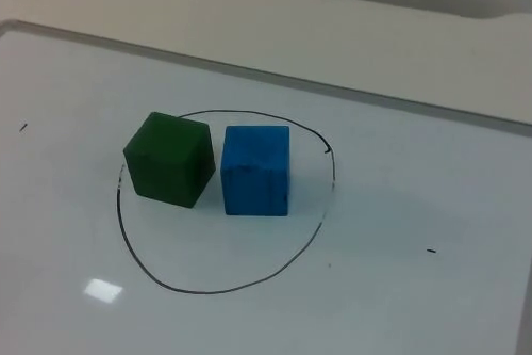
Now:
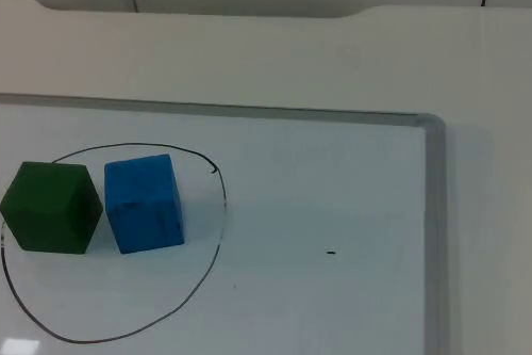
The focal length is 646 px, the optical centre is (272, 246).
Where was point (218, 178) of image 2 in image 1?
[330, 158]
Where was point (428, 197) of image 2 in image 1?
out of view
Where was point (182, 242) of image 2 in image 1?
[285, 214]
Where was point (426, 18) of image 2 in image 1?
out of view
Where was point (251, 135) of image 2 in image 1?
[369, 122]
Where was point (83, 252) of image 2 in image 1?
[191, 206]
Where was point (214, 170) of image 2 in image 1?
[327, 149]
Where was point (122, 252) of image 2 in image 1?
[227, 213]
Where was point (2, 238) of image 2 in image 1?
[120, 180]
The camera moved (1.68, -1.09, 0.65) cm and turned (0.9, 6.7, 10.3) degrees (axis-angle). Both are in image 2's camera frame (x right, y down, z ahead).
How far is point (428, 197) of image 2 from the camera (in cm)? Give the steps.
Match in image 1: out of view, so can't triangulate
Estimated depth ≈ 52.5 cm
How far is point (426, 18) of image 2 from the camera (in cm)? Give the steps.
Match in image 1: out of view, so can't triangulate
Estimated depth ≈ 70.8 cm
